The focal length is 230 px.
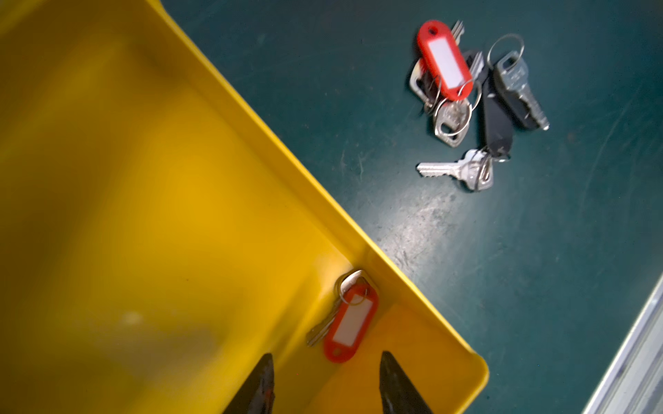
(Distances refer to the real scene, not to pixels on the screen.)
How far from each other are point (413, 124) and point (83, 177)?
183 millimetres

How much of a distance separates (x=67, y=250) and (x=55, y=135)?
53mm

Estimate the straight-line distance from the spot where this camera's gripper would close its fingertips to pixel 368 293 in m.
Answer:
0.052

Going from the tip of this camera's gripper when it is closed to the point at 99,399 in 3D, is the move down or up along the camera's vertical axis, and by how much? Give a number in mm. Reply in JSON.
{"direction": "down", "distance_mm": 37}

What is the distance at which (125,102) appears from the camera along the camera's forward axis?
0.117 m

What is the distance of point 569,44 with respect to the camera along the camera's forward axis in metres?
0.164

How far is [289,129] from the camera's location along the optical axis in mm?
134

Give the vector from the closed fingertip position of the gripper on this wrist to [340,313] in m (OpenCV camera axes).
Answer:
(0.008, 0.001, 0.042)

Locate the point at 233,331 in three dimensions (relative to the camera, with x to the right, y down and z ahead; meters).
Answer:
(-0.052, 0.058, 0.130)

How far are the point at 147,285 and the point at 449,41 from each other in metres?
0.219

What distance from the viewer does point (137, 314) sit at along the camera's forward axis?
0.121 m

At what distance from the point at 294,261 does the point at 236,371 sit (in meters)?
0.066

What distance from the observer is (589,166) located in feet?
0.567

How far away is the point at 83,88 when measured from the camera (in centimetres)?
11.3

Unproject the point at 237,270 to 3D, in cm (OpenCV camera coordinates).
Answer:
(-5.0, 2.6, 13.0)

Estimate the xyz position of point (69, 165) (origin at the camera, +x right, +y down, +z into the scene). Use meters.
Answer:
(-0.128, -0.026, 0.114)

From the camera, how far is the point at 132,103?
0.387 feet

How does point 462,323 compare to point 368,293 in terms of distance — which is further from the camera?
point 462,323

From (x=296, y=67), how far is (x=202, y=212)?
0.304 feet

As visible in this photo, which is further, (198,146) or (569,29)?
(569,29)

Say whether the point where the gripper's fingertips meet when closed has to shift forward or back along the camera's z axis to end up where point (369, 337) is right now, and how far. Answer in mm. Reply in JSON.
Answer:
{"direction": "forward", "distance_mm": 46}

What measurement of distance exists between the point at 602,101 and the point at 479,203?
12.5cm

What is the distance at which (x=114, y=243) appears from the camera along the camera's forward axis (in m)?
0.119

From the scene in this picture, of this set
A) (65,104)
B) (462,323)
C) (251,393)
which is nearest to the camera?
(251,393)

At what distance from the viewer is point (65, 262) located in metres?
0.115

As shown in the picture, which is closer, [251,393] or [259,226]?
[251,393]

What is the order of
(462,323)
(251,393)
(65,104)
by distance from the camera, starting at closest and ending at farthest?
(251,393) < (65,104) < (462,323)
